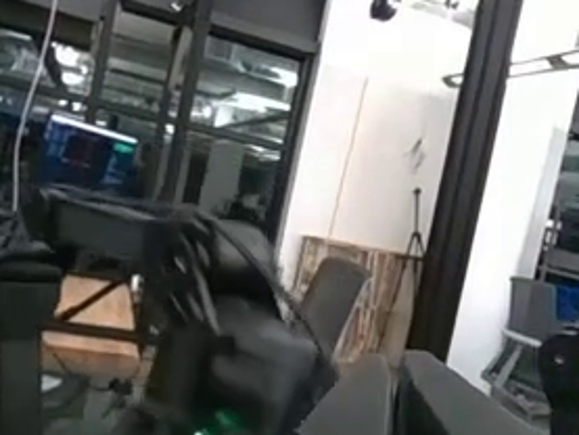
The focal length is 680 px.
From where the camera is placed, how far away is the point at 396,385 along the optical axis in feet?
0.295

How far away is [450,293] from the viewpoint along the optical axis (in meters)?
0.646

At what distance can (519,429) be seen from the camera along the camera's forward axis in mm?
74

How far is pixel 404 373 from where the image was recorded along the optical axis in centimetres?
9.4

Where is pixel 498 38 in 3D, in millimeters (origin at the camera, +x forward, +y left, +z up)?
(620, -192, 163)

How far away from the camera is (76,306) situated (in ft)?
6.843

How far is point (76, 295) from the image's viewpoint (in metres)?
2.201

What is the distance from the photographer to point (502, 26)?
619 millimetres

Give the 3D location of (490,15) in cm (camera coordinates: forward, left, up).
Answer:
(62.0, -18.4, 18.4)

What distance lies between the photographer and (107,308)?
7.069ft

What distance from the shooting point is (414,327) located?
66.1cm
